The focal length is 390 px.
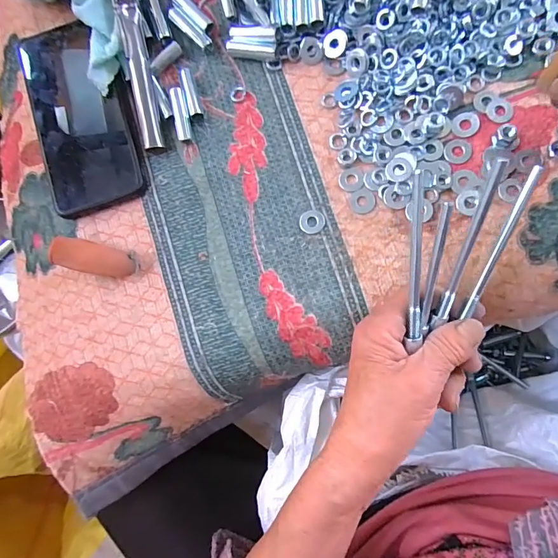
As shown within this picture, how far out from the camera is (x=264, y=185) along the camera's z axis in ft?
1.00

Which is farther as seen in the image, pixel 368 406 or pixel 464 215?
pixel 464 215

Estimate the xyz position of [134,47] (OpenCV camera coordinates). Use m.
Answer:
(-0.113, -0.182, 0.304)

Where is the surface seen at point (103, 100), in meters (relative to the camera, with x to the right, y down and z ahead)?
(-0.142, -0.144, 0.313)

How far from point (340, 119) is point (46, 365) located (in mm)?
308

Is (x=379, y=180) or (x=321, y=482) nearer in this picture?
(x=321, y=482)

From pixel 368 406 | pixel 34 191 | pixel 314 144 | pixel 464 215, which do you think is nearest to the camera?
pixel 368 406

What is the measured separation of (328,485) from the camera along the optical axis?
0.728 feet

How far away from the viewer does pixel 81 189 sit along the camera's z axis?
0.31 metres

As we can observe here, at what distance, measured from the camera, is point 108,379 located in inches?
11.84

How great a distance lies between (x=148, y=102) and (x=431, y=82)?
21.8cm

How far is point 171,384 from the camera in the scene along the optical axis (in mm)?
297

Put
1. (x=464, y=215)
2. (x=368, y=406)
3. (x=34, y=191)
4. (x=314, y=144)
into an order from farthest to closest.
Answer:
(x=34, y=191)
(x=314, y=144)
(x=464, y=215)
(x=368, y=406)

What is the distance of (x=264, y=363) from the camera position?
0.30 m

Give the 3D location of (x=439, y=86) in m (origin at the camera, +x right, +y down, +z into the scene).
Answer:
(0.118, -0.141, 0.285)

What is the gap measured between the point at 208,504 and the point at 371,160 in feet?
1.15

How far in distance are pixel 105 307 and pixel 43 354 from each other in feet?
0.24

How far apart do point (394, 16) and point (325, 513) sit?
13.16 inches

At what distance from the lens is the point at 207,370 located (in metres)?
0.29

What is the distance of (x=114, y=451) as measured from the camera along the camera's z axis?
0.32m

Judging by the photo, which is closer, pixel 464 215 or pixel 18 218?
pixel 464 215

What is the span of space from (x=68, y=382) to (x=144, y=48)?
274mm

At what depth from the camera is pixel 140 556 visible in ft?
1.18
